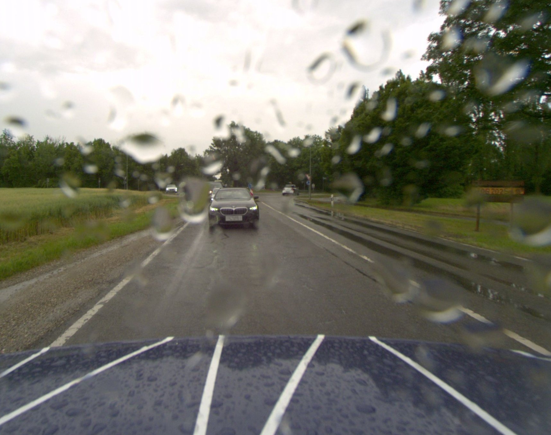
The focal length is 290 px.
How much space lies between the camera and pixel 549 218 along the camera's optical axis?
652 inches

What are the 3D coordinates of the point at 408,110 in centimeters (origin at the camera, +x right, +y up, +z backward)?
(936, 785, -2273)

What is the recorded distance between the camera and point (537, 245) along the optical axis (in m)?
9.77

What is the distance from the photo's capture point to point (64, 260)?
20.5 ft

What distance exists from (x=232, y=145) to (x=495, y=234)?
132ft

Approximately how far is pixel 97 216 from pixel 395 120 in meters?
21.5

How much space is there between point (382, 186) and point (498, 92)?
11.8 m

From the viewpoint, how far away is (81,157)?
56878 millimetres

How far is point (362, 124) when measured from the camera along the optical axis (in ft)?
82.0

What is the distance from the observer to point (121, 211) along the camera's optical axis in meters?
17.6

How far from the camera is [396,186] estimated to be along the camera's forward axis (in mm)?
27126

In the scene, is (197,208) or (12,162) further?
(12,162)

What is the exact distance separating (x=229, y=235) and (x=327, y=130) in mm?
26853

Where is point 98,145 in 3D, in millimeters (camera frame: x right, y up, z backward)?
(-39133, 15746, -57819)

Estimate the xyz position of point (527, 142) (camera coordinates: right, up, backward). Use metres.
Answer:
(51.85, 16.50, -71.59)

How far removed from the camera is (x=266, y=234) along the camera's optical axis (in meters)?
10.0

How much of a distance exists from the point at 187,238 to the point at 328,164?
25020mm

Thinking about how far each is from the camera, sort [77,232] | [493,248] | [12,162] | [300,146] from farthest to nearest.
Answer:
[300,146] → [12,162] → [77,232] → [493,248]

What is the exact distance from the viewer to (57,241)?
28.3 ft

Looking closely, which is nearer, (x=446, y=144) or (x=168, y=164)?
(x=446, y=144)

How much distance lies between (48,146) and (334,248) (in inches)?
2902

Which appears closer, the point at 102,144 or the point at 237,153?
the point at 237,153

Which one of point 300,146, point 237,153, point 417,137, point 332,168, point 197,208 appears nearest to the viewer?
point 197,208
